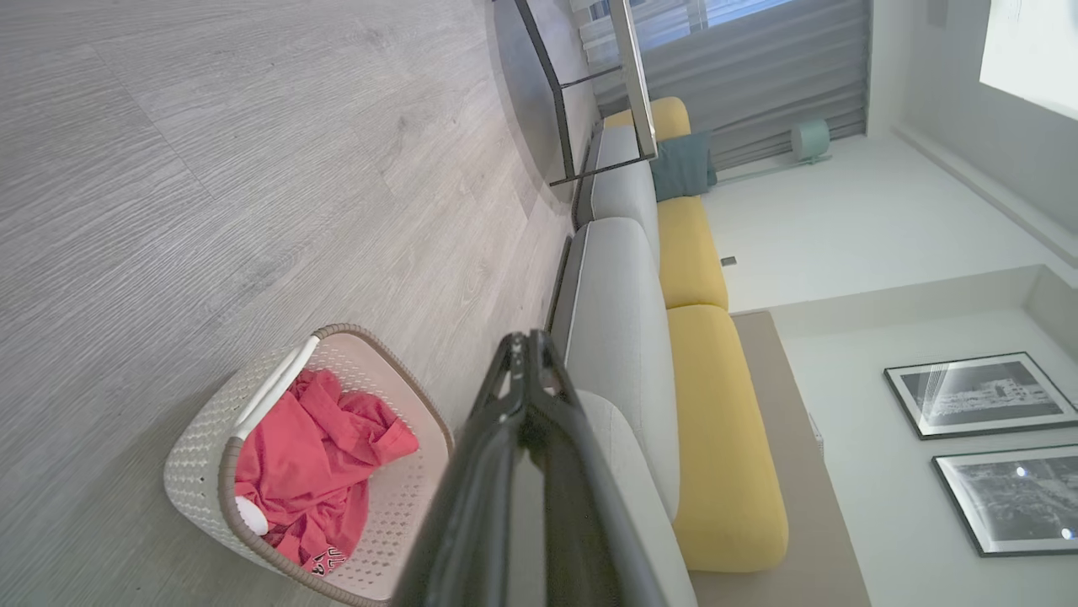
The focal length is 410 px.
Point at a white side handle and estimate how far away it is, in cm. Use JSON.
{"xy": [267, 394], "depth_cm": 34.6}
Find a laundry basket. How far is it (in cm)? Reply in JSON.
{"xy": [342, 351], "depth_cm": 48.8}
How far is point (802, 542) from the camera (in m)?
1.46
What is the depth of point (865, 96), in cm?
345.6
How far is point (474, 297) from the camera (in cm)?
101.7
